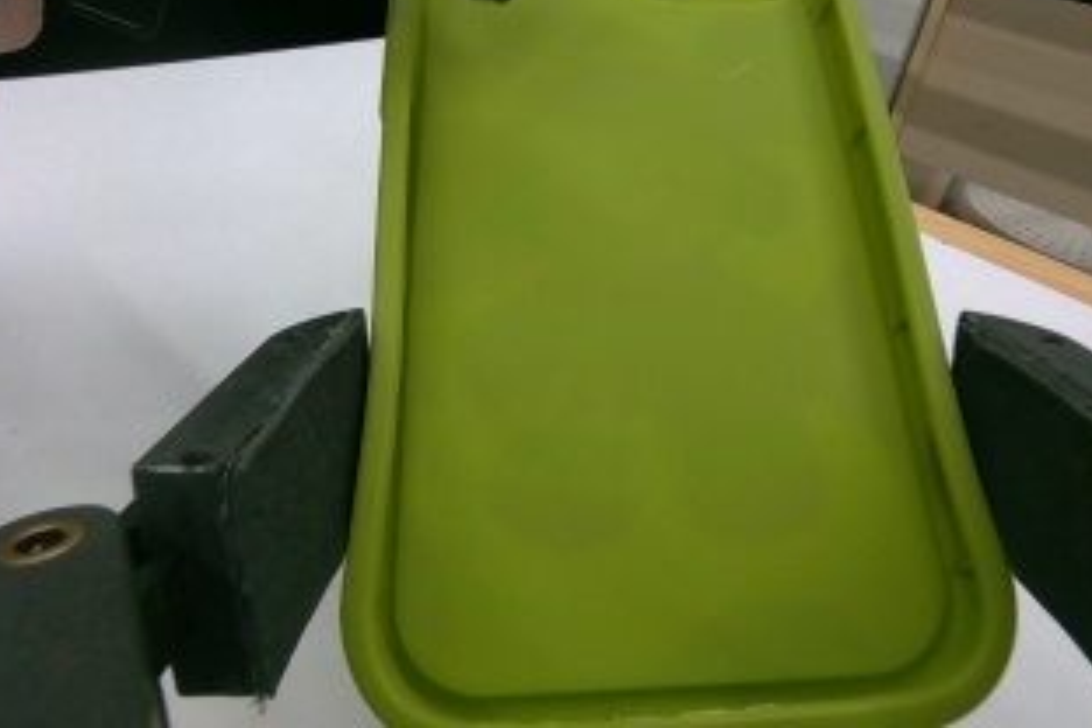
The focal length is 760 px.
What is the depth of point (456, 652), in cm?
8.2
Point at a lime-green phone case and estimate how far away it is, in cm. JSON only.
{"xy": [677, 540], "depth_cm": 8.8}
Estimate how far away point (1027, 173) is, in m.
1.313
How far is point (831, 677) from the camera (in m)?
0.083
